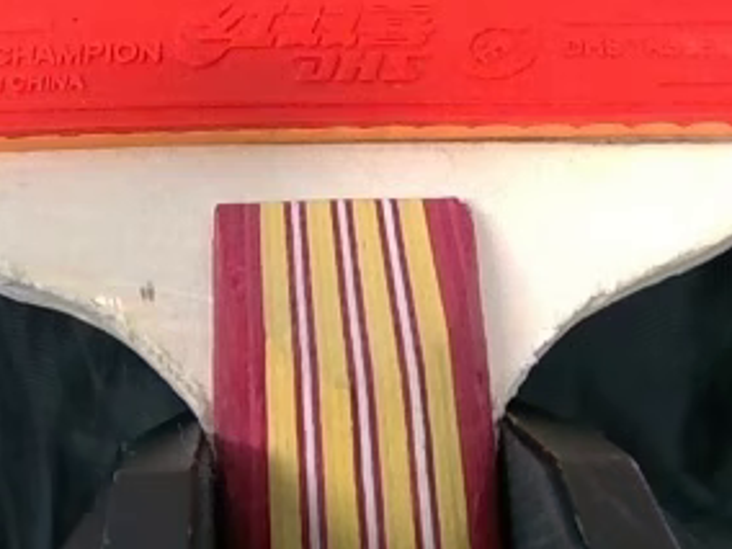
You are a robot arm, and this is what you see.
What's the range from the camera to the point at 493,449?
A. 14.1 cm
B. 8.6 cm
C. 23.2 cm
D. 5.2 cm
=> B.
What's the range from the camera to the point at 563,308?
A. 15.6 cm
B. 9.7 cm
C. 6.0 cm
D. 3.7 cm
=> B.
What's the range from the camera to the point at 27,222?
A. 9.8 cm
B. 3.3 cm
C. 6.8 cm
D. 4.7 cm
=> A.
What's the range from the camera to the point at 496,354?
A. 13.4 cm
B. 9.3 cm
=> B.
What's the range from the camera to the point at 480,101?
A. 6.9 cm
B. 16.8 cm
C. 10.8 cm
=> C.
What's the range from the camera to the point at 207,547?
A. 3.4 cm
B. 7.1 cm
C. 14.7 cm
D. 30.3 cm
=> B.
